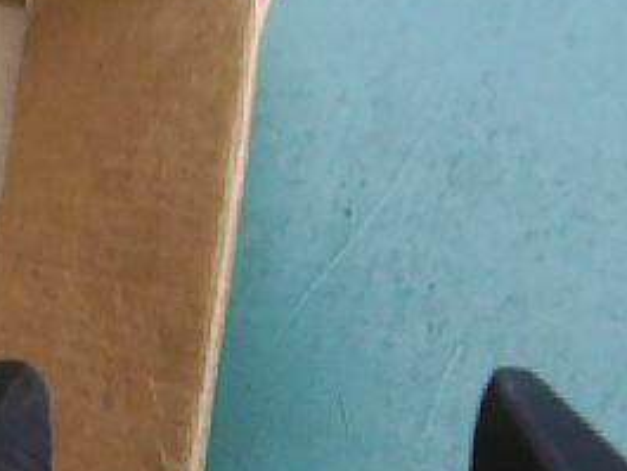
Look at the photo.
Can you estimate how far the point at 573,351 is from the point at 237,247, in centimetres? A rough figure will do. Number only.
10
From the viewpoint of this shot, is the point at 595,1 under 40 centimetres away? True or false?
true
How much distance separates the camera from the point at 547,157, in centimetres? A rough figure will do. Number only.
33
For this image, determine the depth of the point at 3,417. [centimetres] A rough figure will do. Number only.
10
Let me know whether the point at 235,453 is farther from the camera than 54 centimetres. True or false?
false
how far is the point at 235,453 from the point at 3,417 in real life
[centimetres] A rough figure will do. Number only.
22
